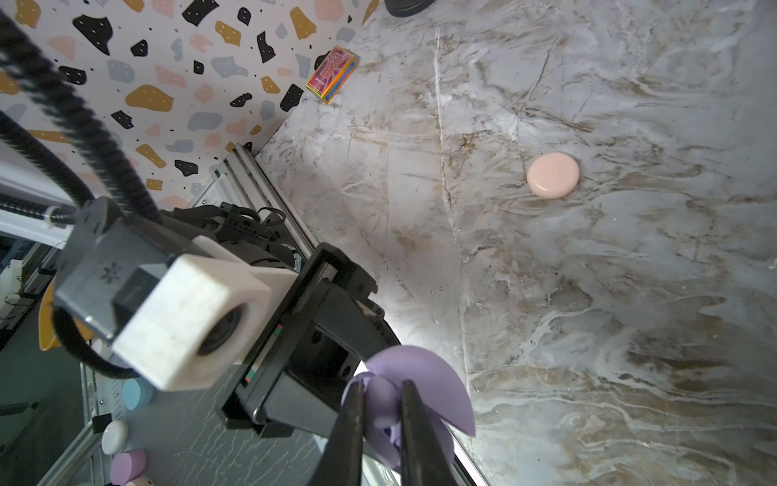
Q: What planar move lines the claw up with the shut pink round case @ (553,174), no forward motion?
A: The gripper is lined up with the shut pink round case once it moves 18.9cm right and 1.4cm up.
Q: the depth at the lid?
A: Seen from the camera, the lid lies at a depth of 10.2cm.
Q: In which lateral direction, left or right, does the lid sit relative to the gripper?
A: In the photo, the lid is found to the right of the gripper.
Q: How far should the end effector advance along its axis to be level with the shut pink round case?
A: The fingertips would draw even with the shut pink round case after a forward move of 23.0cm.
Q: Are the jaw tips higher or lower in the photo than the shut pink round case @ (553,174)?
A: In the photo, the jaw tips appear lower than the shut pink round case @ (553,174).
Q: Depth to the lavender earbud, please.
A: The distance between the lens and the lavender earbud is 9.0cm.
